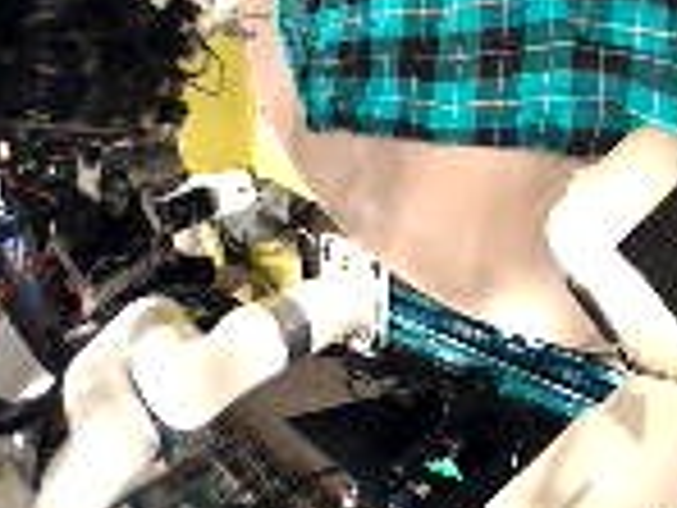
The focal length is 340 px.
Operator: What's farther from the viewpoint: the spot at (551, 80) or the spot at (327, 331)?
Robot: The spot at (327, 331)
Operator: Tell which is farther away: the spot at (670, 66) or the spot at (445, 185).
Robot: The spot at (445, 185)
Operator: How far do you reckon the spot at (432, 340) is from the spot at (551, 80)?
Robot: Approx. 14.2in
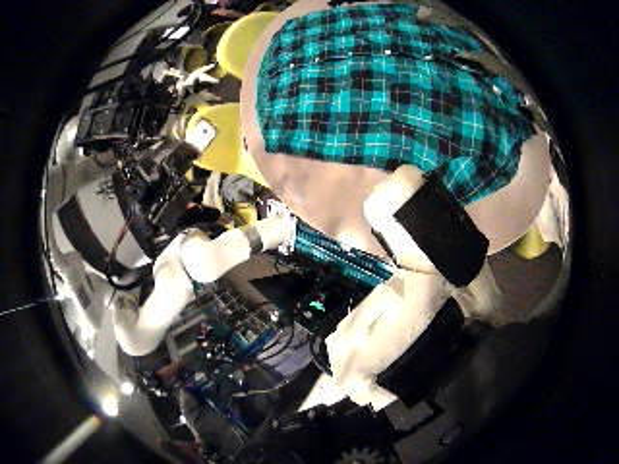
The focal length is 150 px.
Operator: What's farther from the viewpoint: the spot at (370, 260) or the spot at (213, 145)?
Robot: The spot at (213, 145)
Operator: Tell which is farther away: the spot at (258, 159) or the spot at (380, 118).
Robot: The spot at (258, 159)
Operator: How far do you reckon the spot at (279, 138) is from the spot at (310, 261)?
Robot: Approx. 15.3in
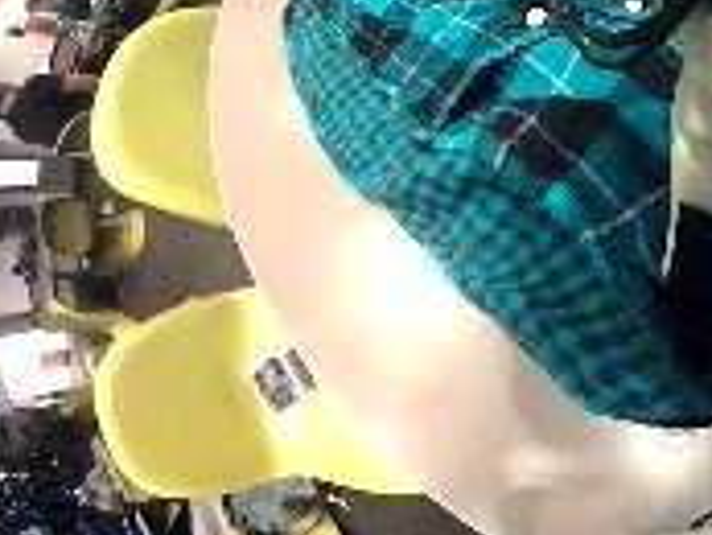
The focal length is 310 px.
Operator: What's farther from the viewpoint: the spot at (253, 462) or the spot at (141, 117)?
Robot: The spot at (253, 462)
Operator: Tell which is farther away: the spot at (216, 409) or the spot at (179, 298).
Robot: The spot at (179, 298)
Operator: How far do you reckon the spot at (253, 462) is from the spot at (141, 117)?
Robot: Approx. 30.0in
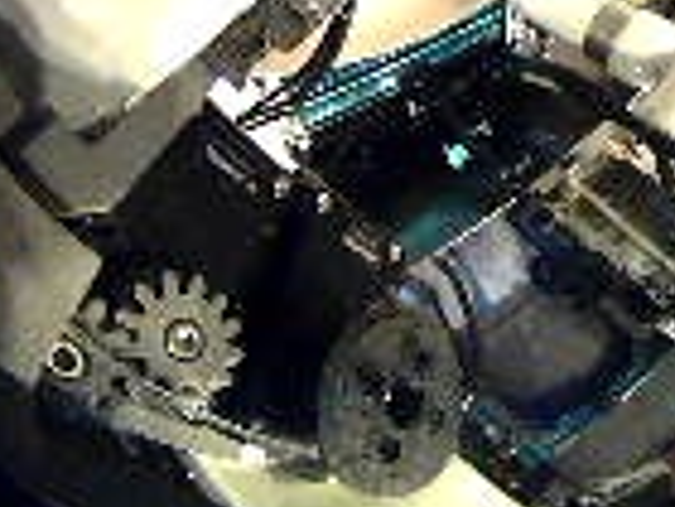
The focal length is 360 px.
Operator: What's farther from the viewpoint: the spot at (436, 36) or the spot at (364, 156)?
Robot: The spot at (364, 156)
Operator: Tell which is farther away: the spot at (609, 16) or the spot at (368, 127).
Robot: The spot at (368, 127)
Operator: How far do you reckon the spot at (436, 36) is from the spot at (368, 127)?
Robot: Approx. 6.2in
